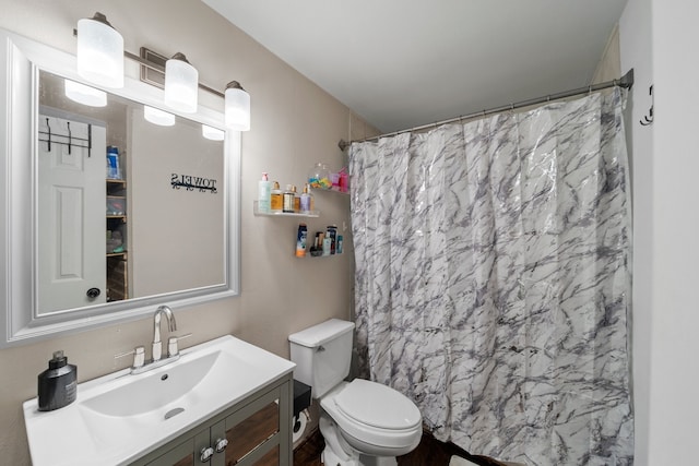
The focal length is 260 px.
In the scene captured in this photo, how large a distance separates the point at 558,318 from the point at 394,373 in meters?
1.05

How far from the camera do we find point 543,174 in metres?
1.32

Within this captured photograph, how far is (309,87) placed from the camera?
1723mm

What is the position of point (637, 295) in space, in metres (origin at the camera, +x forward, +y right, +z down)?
(1.11, 1.26, 0.27)

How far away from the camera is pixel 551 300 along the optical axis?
131 cm

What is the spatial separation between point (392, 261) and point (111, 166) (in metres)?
1.51

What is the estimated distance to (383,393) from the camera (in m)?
1.53

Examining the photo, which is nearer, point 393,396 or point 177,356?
point 177,356

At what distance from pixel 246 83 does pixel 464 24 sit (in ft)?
3.76

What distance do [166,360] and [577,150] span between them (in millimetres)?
2071

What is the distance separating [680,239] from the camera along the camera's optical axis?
1.71ft

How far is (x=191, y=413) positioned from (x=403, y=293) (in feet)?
4.28

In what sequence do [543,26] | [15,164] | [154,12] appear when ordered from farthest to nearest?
[543,26] → [154,12] → [15,164]

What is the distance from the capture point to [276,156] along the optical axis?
149 centimetres

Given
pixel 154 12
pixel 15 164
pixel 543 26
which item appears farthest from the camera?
pixel 543 26

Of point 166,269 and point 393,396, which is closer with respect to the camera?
point 166,269

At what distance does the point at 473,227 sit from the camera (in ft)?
4.91

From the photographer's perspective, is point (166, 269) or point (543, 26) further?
point (543, 26)

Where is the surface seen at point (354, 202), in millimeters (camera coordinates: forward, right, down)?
(1956, 38, -235)

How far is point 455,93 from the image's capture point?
1899 millimetres

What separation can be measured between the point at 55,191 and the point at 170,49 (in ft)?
2.32

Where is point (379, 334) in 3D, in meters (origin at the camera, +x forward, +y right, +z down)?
(1.83, 0.22, 0.73)

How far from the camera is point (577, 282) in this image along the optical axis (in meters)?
1.27
